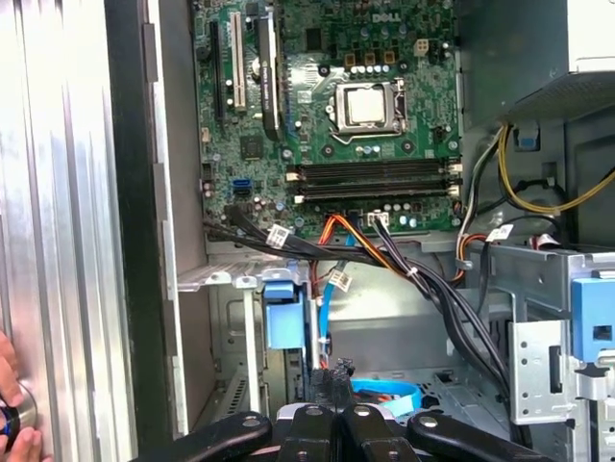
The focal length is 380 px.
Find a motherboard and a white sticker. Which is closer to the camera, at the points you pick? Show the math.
Motherboard: pixel (328, 96), depth ~ 35.9 cm
White sticker: pixel (279, 235), depth ~ 29.0 cm
Comparison: 29.0 < 35.9
Closer: white sticker
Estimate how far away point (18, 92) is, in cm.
37.4
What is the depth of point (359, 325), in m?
0.39
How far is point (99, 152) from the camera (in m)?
0.38
